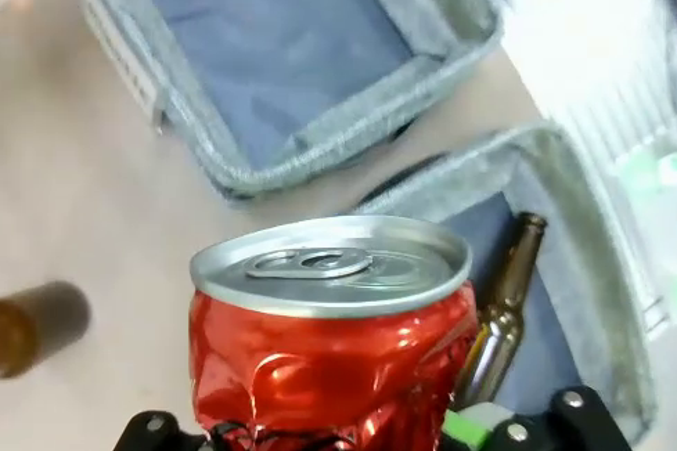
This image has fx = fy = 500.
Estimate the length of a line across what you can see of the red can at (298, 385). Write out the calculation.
True size ≈ 6.1 cm
Opposite edges: (194, 393), (457, 374)
Size in the image = √((457 - 194)² + (393 - 374)²) = 264 px
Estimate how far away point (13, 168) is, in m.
0.377
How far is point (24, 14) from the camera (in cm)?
37.1
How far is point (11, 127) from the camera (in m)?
0.375
